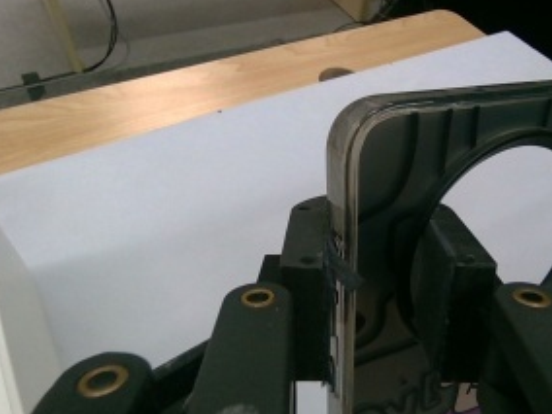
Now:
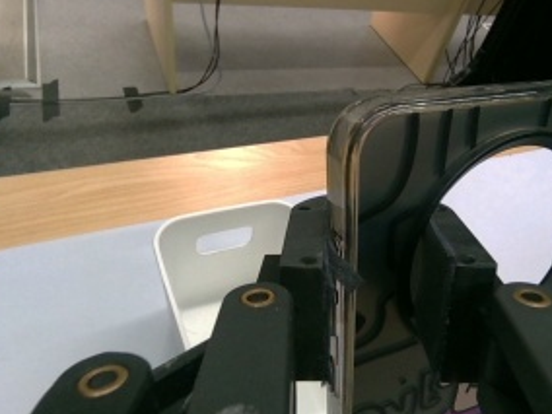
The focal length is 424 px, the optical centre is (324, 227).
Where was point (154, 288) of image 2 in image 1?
out of view
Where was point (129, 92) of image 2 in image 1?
[28, 79]
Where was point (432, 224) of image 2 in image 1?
on the gripper
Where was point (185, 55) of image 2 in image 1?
[90, 29]
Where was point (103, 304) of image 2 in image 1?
out of view
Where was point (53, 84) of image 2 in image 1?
out of view
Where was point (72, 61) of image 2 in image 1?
out of view
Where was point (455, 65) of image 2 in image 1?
out of view
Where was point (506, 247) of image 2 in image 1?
hidden
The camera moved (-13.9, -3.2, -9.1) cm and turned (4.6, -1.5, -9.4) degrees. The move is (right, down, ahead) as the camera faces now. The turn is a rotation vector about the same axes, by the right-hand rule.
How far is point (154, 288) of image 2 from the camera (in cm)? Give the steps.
Match in image 1: out of view, so can't triangulate
Depth ~ 33.8 cm
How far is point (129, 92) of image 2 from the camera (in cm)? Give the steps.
Match in image 1: (28, 79)
Lens distortion: small
Without the rotation = (28, 79) rotated by (-4.6, 1.5, 9.4) degrees = (76, 75)
Disparity in x = 76 - 129 = -53 px
Pixels from centre = 76 - 324 = -248 px
Depth = (focal length * move right - pixels from centre * move ahead) / disparity = (424 * (-13.9) - (-248) * (-9.1)) / (-53) = (-5893.6 - 2256.8) / (-53) = -8150.4 / (-53) = 153.8 cm
